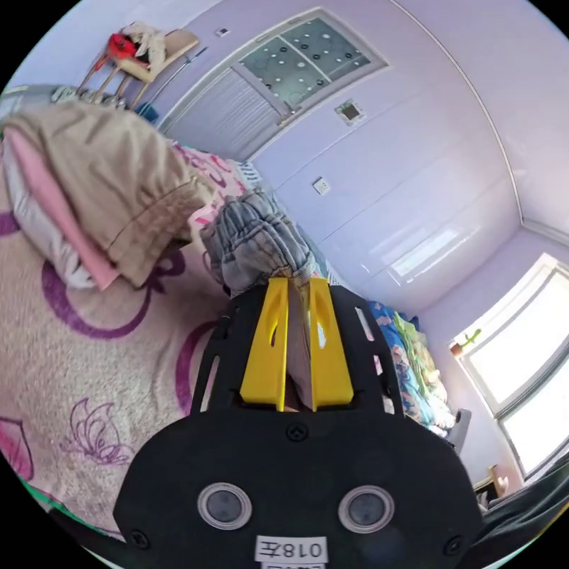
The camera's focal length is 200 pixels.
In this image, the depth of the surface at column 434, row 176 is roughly 1.16 m.
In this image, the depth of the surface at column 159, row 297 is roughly 0.22 m.
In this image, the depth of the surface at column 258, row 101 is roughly 1.10 m.
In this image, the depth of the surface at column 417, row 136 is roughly 1.05 m.
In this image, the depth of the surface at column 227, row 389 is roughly 0.07 m.
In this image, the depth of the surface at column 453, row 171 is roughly 1.10 m.
